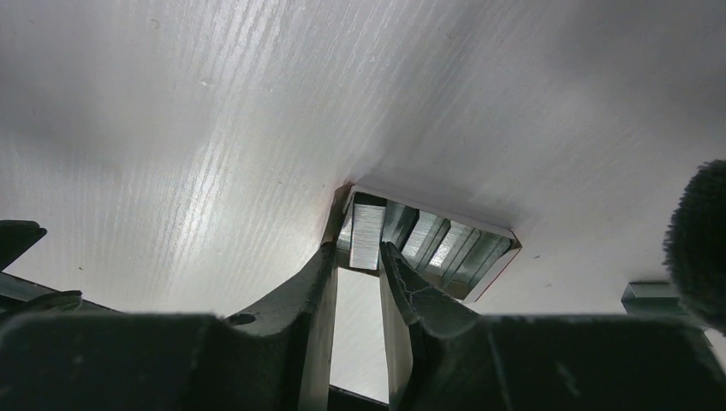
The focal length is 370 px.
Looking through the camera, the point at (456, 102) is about 12cm away.
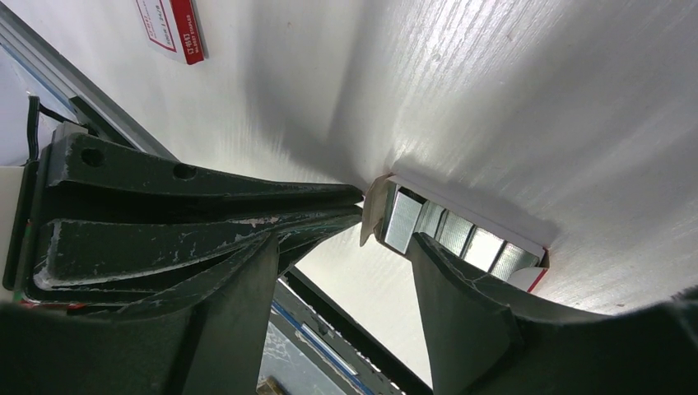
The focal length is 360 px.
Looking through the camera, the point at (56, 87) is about 43cm away.
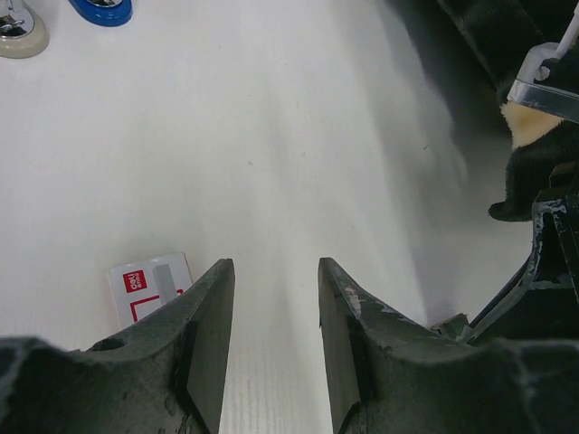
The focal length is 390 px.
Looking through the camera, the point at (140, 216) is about 22cm away.
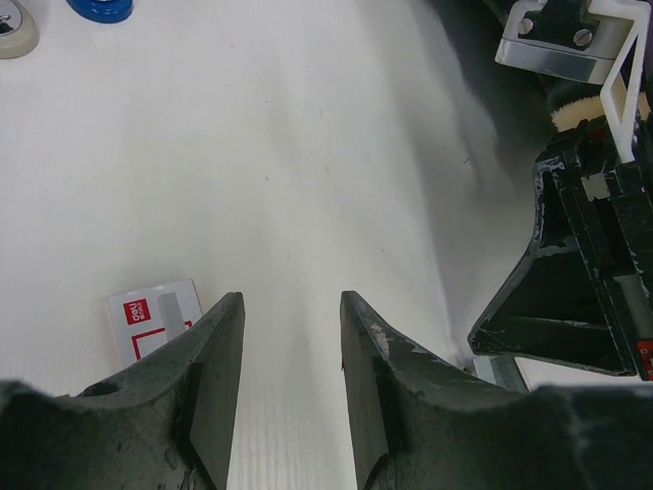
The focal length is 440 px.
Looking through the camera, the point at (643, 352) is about 18cm away.
